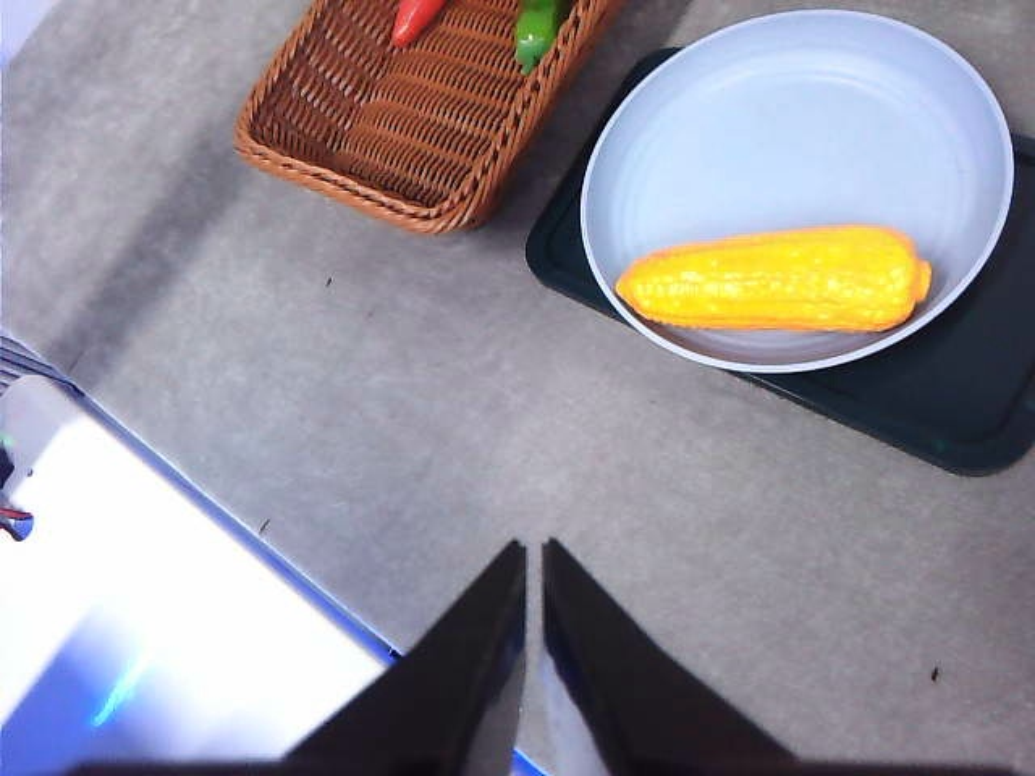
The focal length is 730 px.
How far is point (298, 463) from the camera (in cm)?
43.3
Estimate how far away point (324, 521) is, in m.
0.41
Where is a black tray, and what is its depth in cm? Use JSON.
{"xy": [946, 395], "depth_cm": 32.3}
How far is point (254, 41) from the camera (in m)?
0.58
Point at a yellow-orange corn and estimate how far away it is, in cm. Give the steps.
Position in the image: (832, 278)
Edges: (620, 278), (929, 278)
Size in pixels = 929 - 620 = 309 px
Real size ≈ 13.5 cm
Depth = focal length · real size / size in pixels = 730 · 13.5 / 309 = 31.9 cm
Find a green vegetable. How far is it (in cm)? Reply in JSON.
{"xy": [526, 44], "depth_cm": 41.4}
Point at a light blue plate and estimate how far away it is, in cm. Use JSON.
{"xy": [796, 120], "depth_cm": 39.1}
